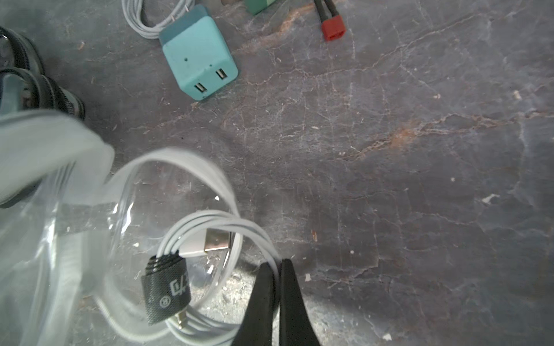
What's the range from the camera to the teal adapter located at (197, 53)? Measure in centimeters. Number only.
13.0
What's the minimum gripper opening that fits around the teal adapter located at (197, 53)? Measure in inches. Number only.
1.6
